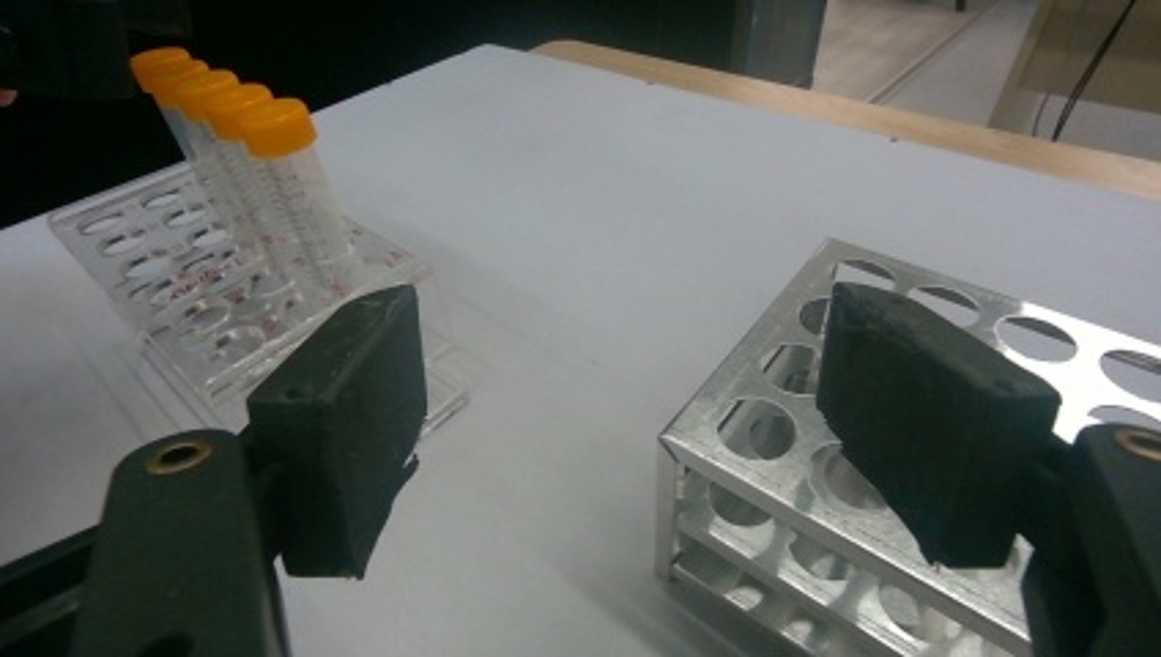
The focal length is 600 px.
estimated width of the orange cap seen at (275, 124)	0.8 inches
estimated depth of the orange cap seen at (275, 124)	7.0 inches
